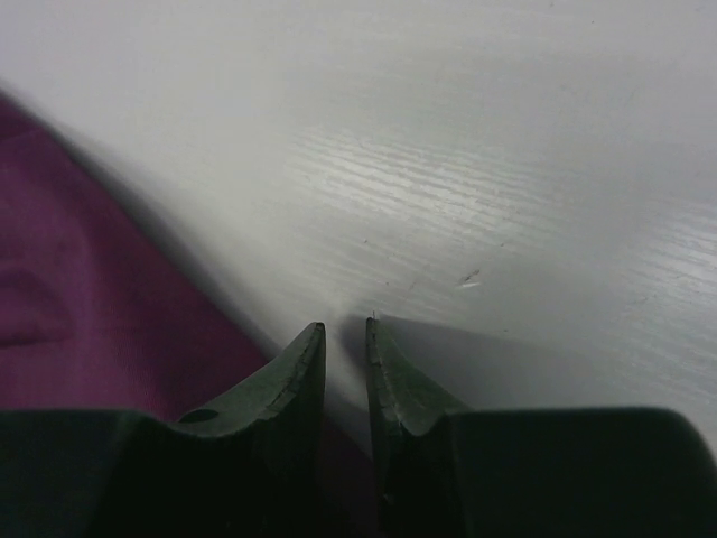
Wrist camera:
Question: nearer the camera? point x=151, y=312 or point x=392, y=62
Reply in plain English.
Answer: It looks like point x=392, y=62 is nearer.

Question: Depth reading at the cloth at x=67, y=314? Measure in inches. Roughly is fine. Reply in plain English.
Answer: Looks like 8 inches.

Question: distance camera point x=298, y=503
Measure in inches. Roughly is fine. Reply in plain English.
Answer: Maybe 3 inches.

Question: Estimate the distance that separates the cloth at x=67, y=314 and point x=559, y=27. Measure in inches. Roughly is fine. Reply in plain English.
Answer: Somewhere around 9 inches.

Question: how far is it point x=124, y=27 to point x=24, y=229
Measure in inches. Roughly is fine. Reply in plain English.
Answer: My estimate is 4 inches.

Question: Compare point x=614, y=416 with point x=24, y=229: which one is closer to the camera? Reply in plain English.
Answer: Point x=614, y=416, it seems.

Question: Point x=559, y=27 is how far from the camera? Measure in inches. Roughly is fine. Reply in plain English.
Answer: Its depth is about 4 inches.

